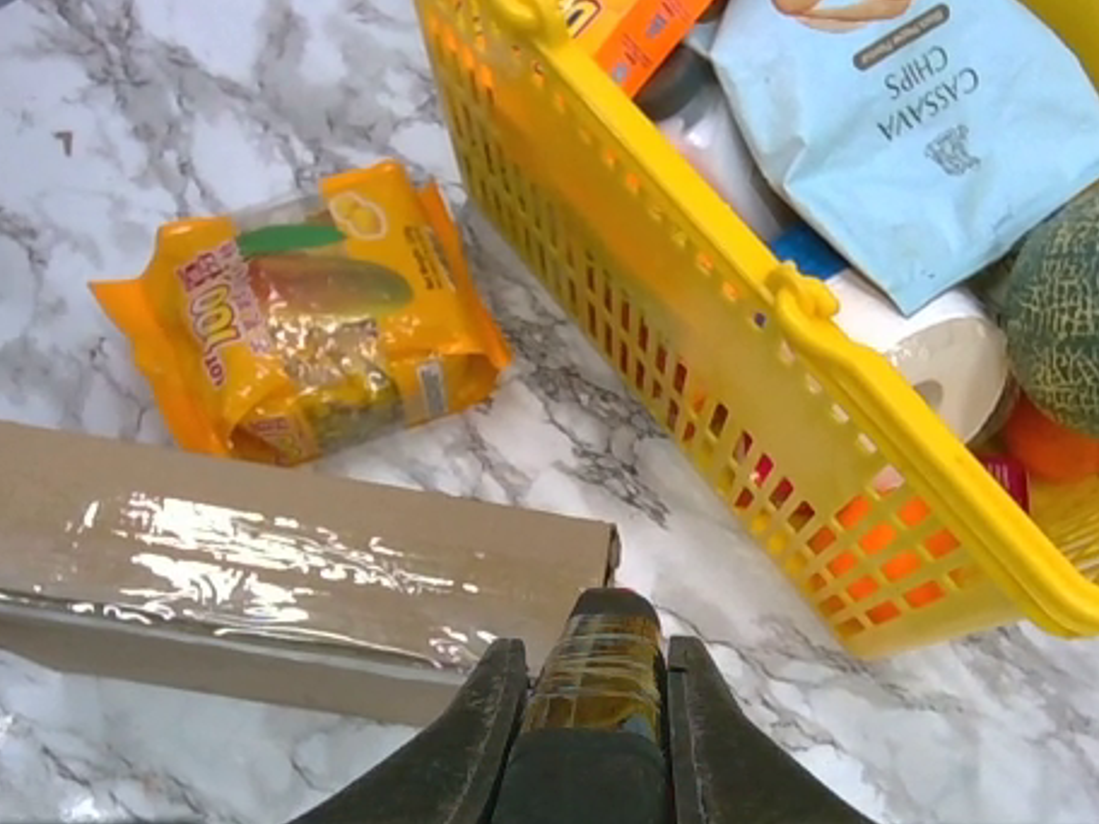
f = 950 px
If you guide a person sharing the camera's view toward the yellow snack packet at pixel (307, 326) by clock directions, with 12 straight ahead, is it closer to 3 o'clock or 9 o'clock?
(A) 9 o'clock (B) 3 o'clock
(A) 9 o'clock
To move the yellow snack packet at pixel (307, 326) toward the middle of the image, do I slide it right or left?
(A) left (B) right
(B) right
